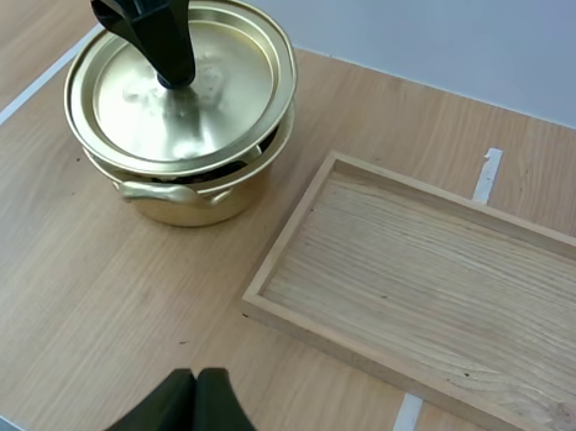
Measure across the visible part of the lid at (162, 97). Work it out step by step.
Actual size ~ 16.7 cm
Endpoints: (74, 133), (290, 47)
Apparent size = sqrt((290 - 74)**2 + (133 - 47)**2) = 232 px
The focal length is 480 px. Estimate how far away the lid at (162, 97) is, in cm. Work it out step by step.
Distance from the camera = focal length * actual size / apparent size = 480 * 16.7 / 232 = 34.6 cm
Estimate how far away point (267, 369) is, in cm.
33.5
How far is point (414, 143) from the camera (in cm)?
44.4
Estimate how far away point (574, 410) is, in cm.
30.9
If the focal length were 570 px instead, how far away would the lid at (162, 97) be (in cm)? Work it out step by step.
Distance from the camera = focal length * actual size / apparent size = 570 * 16.7 / 232 = 41.0 cm
